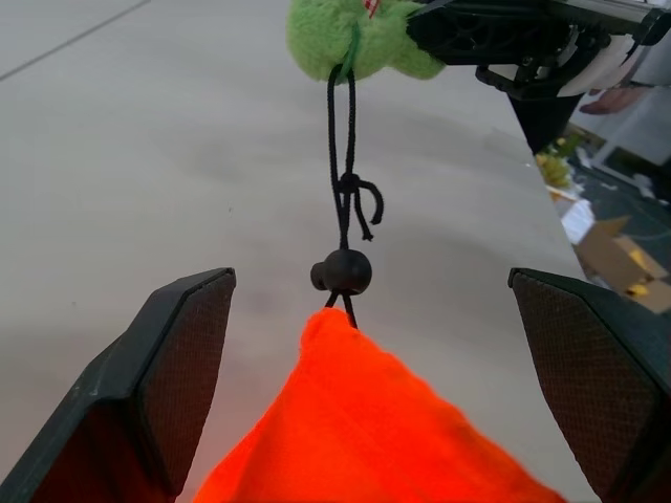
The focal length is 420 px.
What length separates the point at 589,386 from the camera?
0.072 m

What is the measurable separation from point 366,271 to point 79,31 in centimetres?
30.0

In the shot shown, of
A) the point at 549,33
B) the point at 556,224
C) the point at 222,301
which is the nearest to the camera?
the point at 222,301

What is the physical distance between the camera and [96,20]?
314 mm

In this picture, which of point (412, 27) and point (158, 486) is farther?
point (412, 27)

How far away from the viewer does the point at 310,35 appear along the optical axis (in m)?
0.153

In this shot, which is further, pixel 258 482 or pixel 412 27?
pixel 412 27

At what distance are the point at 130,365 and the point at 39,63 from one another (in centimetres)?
28.3

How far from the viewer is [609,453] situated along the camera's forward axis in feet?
0.218

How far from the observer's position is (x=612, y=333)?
6.6 cm

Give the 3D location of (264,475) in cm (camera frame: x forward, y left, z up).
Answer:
(12.6, 2.2, -6.9)

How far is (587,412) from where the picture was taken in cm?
7.2

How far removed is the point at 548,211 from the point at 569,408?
0.993ft

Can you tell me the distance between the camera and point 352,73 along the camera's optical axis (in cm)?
16.0

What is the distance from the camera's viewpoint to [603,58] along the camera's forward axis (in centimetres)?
19.6

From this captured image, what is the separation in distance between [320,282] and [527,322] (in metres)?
0.070

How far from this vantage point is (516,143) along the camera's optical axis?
417mm

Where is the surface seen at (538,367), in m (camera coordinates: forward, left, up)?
(0.092, -0.045, -0.026)

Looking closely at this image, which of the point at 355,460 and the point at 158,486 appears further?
the point at 355,460

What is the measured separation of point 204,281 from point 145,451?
1.37 inches

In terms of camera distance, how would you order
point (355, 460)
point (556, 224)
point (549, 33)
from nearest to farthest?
point (355, 460) < point (549, 33) < point (556, 224)

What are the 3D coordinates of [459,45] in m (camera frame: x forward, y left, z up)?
(0.184, -0.055, 0.093)

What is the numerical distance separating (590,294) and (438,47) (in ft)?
0.473
